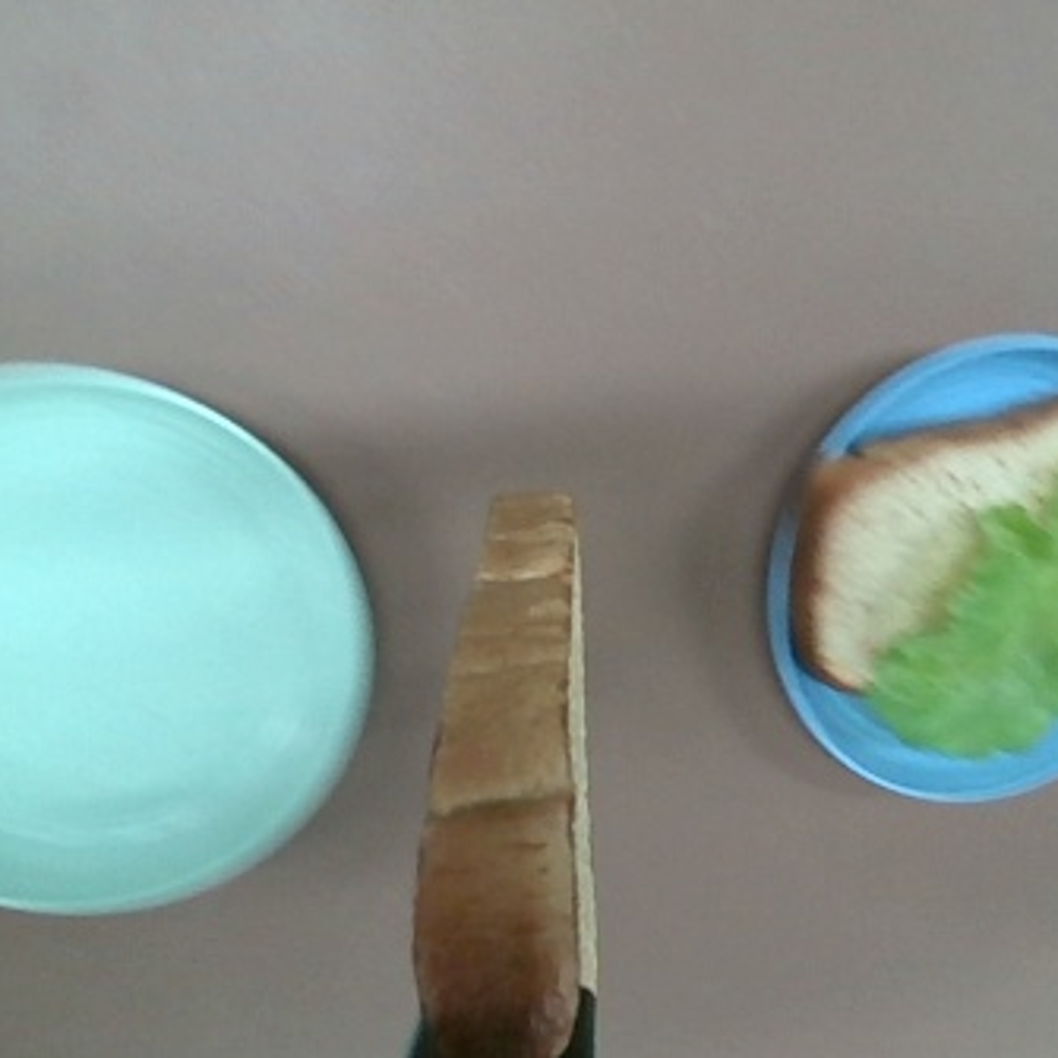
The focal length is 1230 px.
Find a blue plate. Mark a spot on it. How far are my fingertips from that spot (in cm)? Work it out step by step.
Where the fingertips would meet: pixel (505, 1057), depth: about 16.4 cm
Blue plate: pixel (55, 636), depth: about 44.2 cm
Forward = object depth - fingertip depth = 44.2 - 16.4 = 27.8 cm
Right of the fingertips: about -18.0 cm
Down from the fingertips: about -4.7 cm
Distance = sqrt(forward^2 + right^2 + down^2) = sqrt(27.8^2 + (-18.0)^2 + (-4.7)^2) = 33.5 cm
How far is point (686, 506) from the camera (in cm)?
49.1
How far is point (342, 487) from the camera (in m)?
0.46
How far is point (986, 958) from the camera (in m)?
0.60
